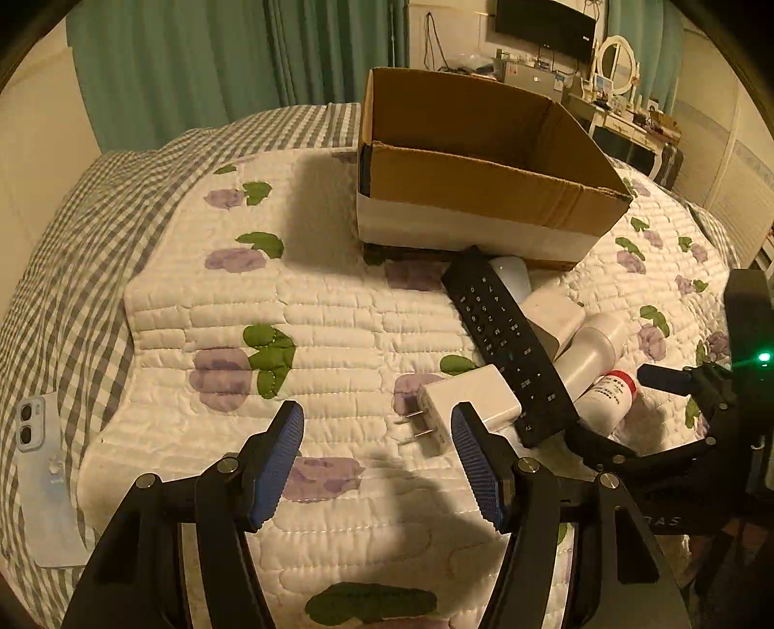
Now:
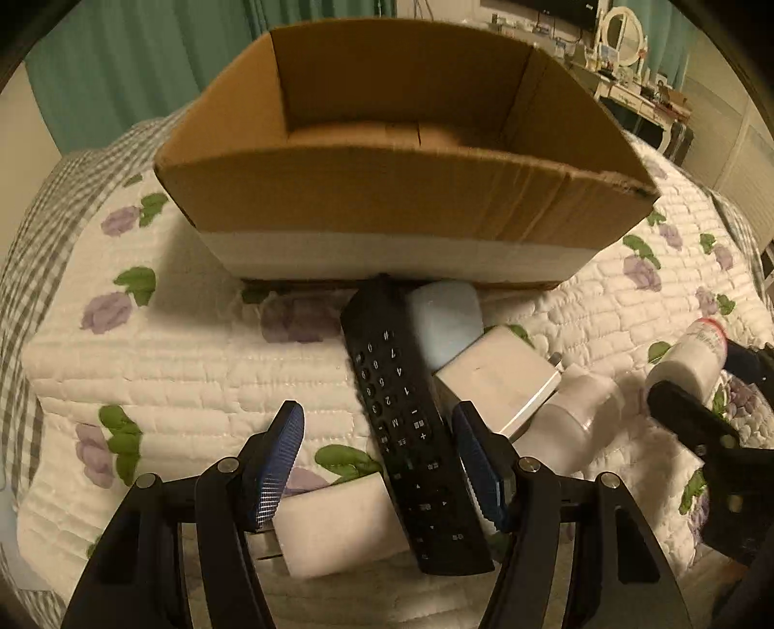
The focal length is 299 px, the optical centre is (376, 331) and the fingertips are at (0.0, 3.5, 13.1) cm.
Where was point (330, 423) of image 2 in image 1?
[447, 341]
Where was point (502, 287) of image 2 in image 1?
[539, 266]
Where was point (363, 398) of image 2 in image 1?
[466, 326]
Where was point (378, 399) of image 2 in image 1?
[481, 321]
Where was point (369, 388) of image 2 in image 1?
[474, 316]
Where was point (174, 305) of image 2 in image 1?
[309, 258]
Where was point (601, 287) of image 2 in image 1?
[602, 270]
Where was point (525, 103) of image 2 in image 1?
[546, 141]
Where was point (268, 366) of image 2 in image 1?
[402, 301]
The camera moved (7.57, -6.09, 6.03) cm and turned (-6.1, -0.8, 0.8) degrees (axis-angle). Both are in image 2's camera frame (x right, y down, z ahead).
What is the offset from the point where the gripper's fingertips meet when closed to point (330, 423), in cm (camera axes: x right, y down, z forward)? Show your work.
Same point in image 1: (447, 341)
Lens distortion: small
With the camera's turn undone = (447, 341) rotated by (6.1, 0.8, -0.8) degrees = (452, 308)
Disparity in x = 452 − 330 = 122 px
Pixels from centre = 452 − 376 = 76 px
Depth = (focal length × move right − pixels from centre × move ahead) ÷ disparity = (299 × 7.57 − 76 × 6.03) ÷ 122 = (2263.43 − 458.28) ÷ 122 = 1805.15 ÷ 122 = 14.8 cm
Right of the camera ≈ -2.4 cm
Down from the camera ≈ 4.7 cm
Offset = (right, down, depth) − fingertips = (-2.4, 4.7, 14.8) − (0.0, 3.5, 13.1) = (-2.4, 1.2, 1.7) cm
Is that point where the fingertips would close? maybe
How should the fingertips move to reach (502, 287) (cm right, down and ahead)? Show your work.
Same point in image 1: (539, 266)
Lens distortion: too large to triangulate
Estimated depth ≈ 17.1 cm
Right of the camera ≈ 7.8 cm
Down from the camera ≈ -2.7 cm
Offset = (right, down, depth) − fingertips = (7.8, -2.7, 17.1) − (0.0, 3.5, 13.1) = (7.8, -6.2, 4.0) cm
Is that point where the fingertips would close? no
